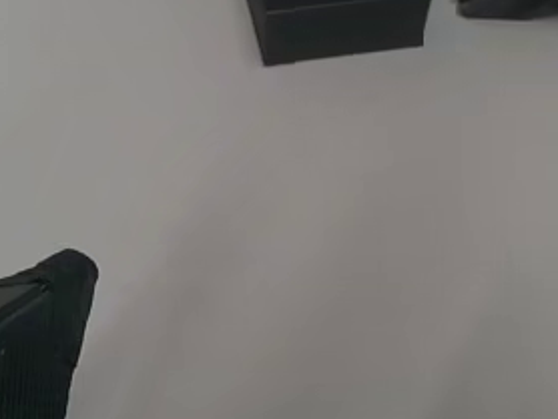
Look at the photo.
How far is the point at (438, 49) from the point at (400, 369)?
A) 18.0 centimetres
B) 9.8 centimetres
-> B) 9.8 centimetres
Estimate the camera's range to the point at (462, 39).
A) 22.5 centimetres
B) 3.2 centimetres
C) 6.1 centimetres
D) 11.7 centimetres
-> A) 22.5 centimetres
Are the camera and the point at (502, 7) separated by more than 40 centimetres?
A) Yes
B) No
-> B) No
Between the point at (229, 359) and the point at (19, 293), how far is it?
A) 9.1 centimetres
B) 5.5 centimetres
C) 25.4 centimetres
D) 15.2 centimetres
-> A) 9.1 centimetres
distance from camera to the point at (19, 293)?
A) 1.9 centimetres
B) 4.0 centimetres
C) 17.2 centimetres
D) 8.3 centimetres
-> D) 8.3 centimetres
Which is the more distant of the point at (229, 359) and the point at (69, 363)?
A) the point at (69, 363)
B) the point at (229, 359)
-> B) the point at (229, 359)
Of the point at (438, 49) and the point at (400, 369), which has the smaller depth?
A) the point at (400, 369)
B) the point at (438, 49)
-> A) the point at (400, 369)
